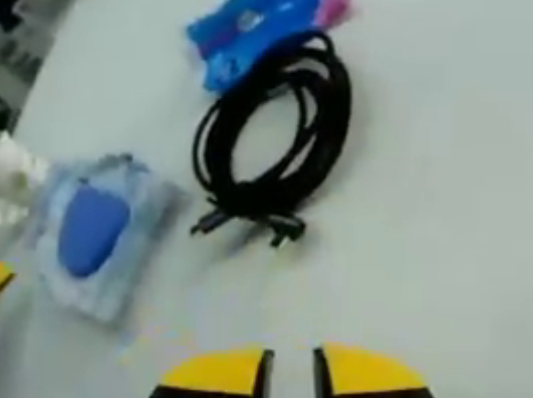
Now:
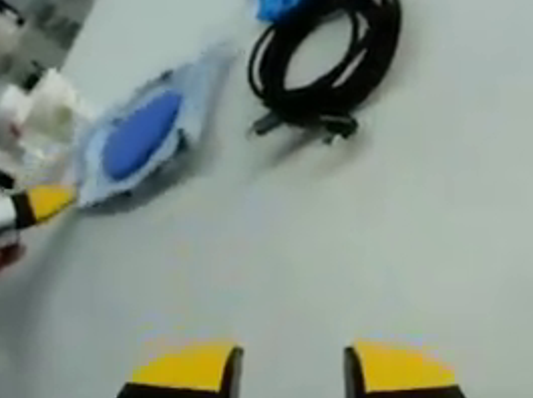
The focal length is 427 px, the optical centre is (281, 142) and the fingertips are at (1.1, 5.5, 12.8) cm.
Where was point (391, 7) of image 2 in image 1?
[339, 81]
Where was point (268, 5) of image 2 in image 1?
[215, 71]
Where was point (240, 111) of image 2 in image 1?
[186, 204]
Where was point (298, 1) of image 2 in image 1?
[245, 72]
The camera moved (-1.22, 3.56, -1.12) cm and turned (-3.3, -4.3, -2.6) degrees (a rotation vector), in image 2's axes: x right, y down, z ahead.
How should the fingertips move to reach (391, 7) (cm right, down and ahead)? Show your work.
Same point in image 1: (339, 81)
Lens distortion: too large to triangulate
Estimated depth ~ 21.9 cm
Right of the camera ~ 6.0 cm
Down from the camera ~ -7.4 cm
Offset = (right, down, depth) - fingertips = (6.0, -7.4, 21.9) - (1.1, 5.5, 12.8) = (4.9, -12.9, 9.1) cm
Would closing now pinch that exact spot? no
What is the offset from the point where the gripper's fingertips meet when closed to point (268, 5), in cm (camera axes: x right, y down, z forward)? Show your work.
Same point in image 1: (215, 71)
Lens distortion: too large to triangulate
Estimated depth ~ 31.7 cm
Right of the camera ~ -1.0 cm
Down from the camera ~ -10.7 cm
Offset = (right, down, depth) - fingertips = (-1.0, -10.7, 31.7) - (1.1, 5.5, 12.8) = (-2.1, -16.2, 18.9) cm
Would closing now pinch that exact spot? no
